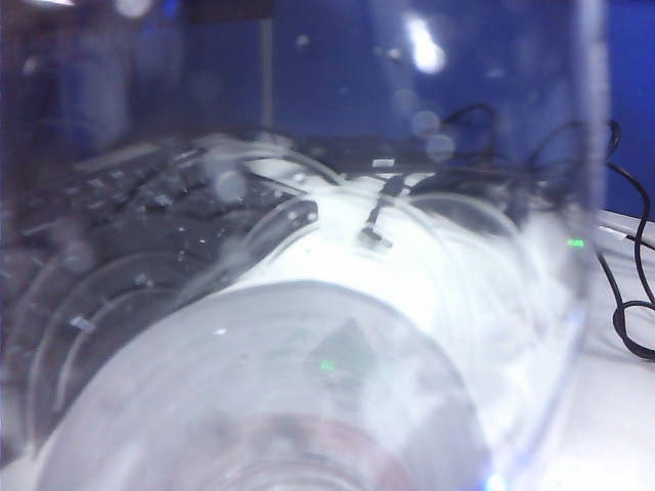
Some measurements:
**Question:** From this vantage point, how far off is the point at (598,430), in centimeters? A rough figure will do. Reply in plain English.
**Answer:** That's 31cm.

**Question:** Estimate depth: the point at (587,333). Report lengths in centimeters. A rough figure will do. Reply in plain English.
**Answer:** I'd estimate 39cm.

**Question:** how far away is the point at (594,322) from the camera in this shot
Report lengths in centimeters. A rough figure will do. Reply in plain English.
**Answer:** Estimated at 41cm.

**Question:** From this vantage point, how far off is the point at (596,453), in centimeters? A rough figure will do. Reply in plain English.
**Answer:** Around 30cm.

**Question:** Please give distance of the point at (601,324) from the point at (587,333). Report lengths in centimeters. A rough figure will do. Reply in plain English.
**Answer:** It's about 2cm.

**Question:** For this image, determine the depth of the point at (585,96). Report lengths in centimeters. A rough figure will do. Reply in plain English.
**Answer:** 49cm from the camera.

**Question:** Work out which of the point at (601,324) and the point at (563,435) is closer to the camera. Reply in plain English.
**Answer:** The point at (563,435) sits closer.

